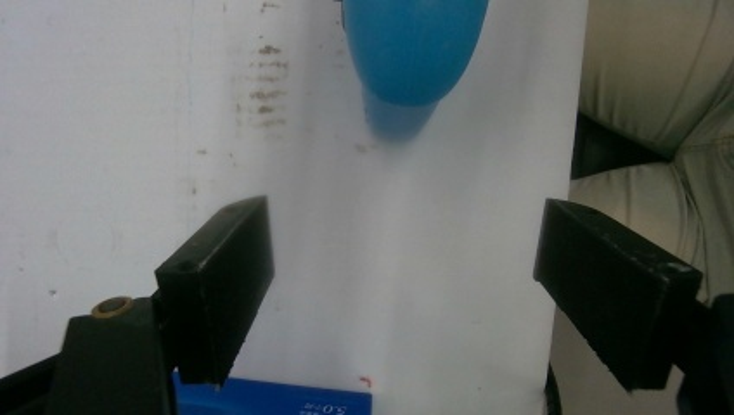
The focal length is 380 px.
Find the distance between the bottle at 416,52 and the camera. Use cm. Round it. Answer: approx. 13 cm
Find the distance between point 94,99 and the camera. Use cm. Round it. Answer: approx. 29 cm
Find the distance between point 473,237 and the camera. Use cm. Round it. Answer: approx. 29 cm
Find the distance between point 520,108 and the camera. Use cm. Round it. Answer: approx. 28 cm
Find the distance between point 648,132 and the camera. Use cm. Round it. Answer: approx. 44 cm
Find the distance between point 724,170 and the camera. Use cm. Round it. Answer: approx. 38 cm
